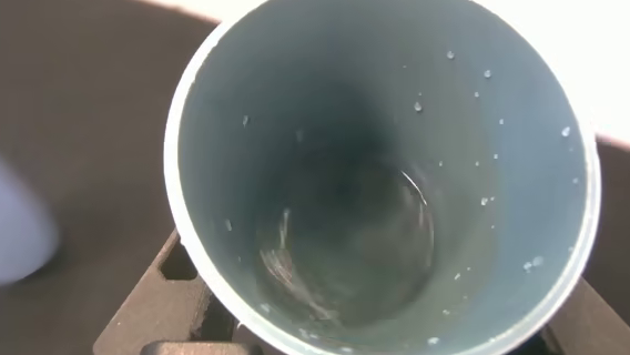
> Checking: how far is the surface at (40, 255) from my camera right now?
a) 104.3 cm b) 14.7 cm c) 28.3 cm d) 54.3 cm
c
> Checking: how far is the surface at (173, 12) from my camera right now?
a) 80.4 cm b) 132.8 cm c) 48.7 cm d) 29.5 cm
c
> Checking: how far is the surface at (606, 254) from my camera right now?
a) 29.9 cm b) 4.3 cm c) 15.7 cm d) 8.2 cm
a
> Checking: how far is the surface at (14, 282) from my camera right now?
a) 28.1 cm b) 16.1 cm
a
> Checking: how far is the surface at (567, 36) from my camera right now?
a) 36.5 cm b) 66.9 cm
a
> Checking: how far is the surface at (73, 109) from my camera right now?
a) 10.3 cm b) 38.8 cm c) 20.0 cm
b
